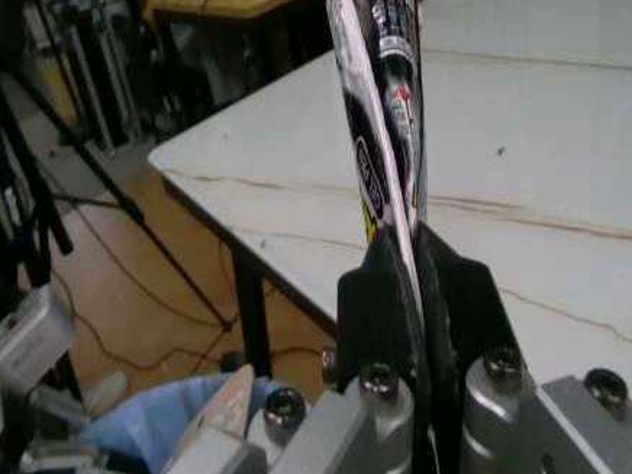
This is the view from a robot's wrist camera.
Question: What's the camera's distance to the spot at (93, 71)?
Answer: The spot at (93, 71) sits about 2772 mm away.

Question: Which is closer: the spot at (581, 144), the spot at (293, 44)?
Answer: It looks like the spot at (581, 144) is nearer.

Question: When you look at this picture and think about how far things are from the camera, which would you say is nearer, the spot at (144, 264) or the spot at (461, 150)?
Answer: That's the spot at (461, 150).

